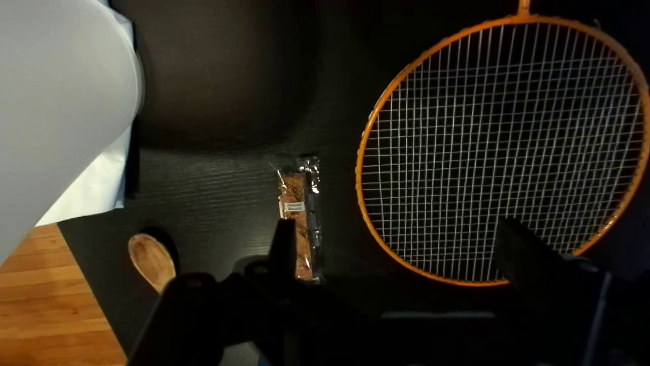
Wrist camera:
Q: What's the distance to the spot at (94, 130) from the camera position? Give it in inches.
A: roughly 10.5 inches
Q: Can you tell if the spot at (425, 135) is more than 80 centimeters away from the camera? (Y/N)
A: N
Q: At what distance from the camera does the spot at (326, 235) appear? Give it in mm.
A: roughly 429 millimeters
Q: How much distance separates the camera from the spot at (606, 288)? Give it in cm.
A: roughly 10.5 centimeters
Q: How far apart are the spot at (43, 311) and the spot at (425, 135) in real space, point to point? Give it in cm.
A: roughly 171.2 centimeters
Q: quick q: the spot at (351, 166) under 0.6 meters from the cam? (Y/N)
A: Y
